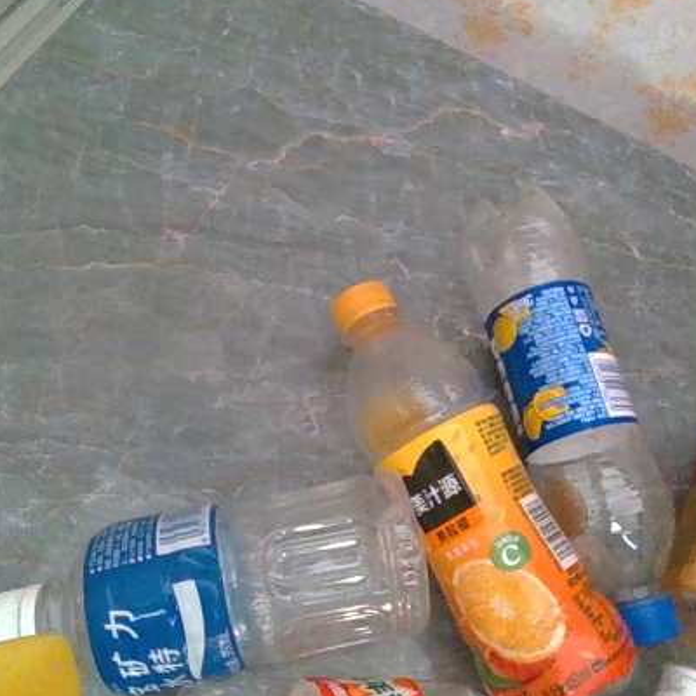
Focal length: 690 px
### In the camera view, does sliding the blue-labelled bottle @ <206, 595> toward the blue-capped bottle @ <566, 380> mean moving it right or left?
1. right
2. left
1.

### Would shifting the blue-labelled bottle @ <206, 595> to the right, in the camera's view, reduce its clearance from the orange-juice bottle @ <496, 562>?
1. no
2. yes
2.

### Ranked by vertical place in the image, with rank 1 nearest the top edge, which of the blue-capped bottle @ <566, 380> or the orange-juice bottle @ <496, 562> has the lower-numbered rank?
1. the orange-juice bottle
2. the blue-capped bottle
2.

